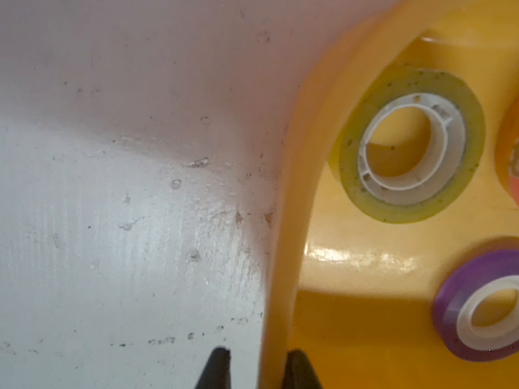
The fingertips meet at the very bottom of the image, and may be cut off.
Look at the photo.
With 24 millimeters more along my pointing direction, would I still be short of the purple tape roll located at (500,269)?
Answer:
yes
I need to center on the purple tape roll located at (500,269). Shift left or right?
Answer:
right
